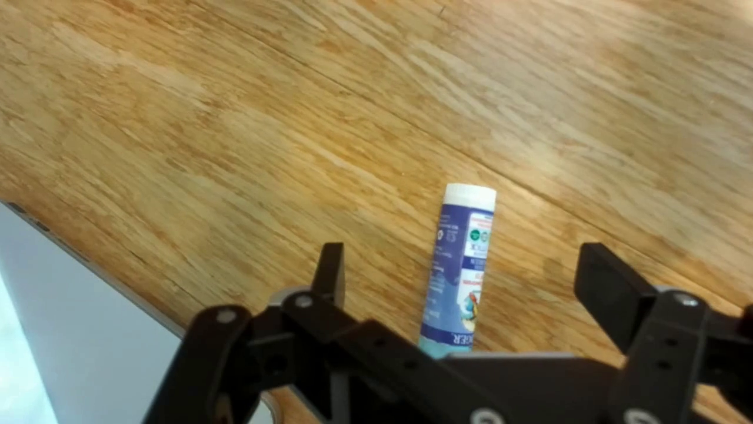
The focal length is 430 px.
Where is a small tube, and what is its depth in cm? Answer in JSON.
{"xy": [463, 228], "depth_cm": 18.4}
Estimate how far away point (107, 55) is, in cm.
26.1
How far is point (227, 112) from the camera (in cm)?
24.0
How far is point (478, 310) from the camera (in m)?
0.205
